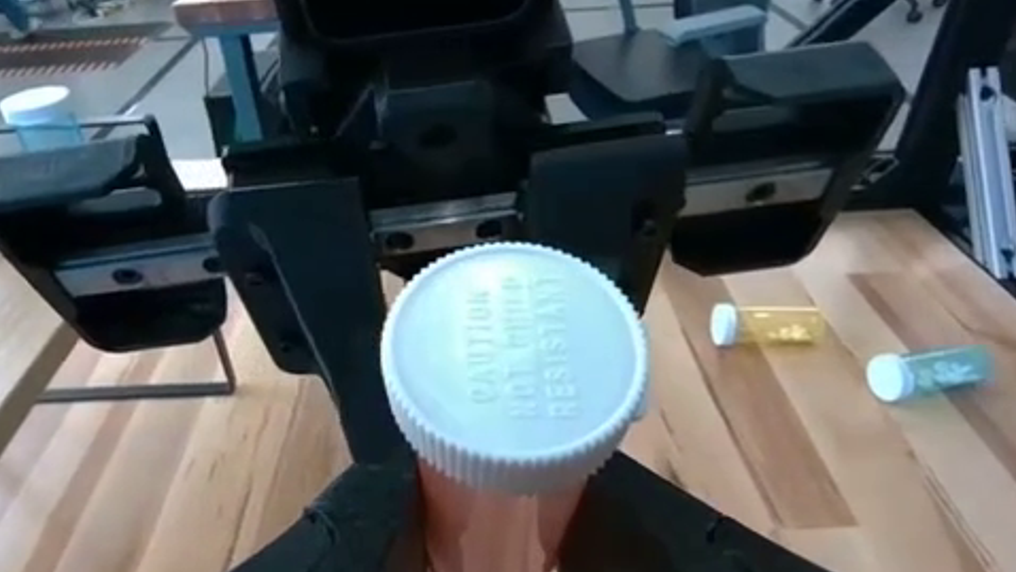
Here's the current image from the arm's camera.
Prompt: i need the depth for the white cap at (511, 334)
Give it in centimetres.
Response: I'd estimate 6.9 cm.

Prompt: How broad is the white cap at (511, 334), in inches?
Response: 1.0 in or so.

